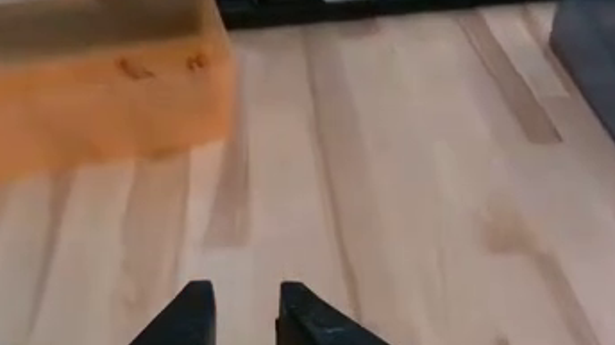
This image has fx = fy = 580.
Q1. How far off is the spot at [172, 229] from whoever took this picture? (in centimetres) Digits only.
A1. 37.7

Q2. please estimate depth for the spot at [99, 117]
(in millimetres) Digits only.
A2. 400

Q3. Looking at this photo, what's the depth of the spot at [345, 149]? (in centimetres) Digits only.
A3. 43.9

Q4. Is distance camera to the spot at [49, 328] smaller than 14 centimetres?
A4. No

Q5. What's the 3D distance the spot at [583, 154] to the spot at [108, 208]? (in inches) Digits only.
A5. 12.9

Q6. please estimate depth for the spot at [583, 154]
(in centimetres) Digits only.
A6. 43.4

